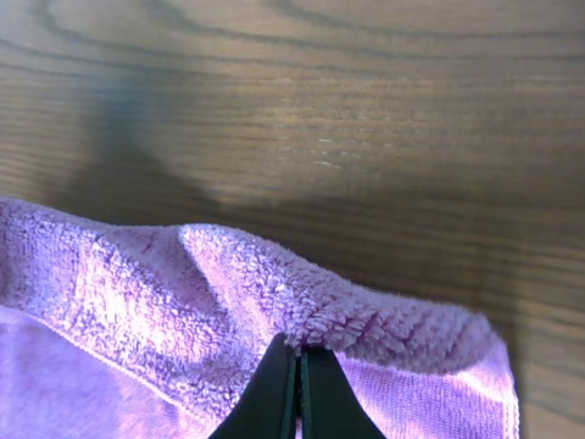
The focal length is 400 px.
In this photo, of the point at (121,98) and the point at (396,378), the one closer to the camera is the point at (396,378).
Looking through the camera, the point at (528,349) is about 16 centimeters away.
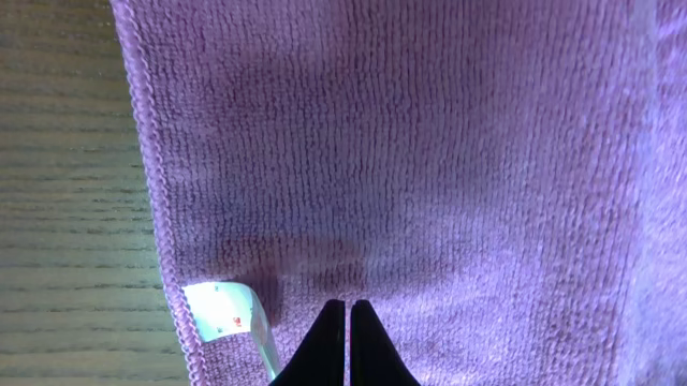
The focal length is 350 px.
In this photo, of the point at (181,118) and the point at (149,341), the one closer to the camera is the point at (181,118).
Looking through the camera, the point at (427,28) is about 9 centimeters away.
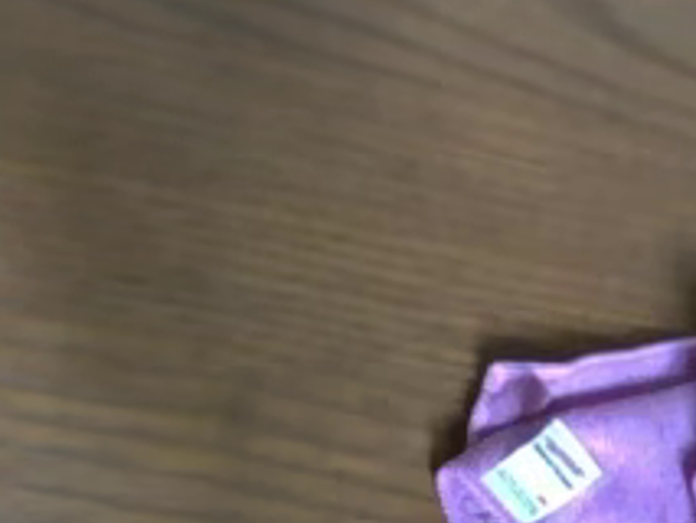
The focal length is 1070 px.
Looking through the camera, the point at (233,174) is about 35 centimeters away.
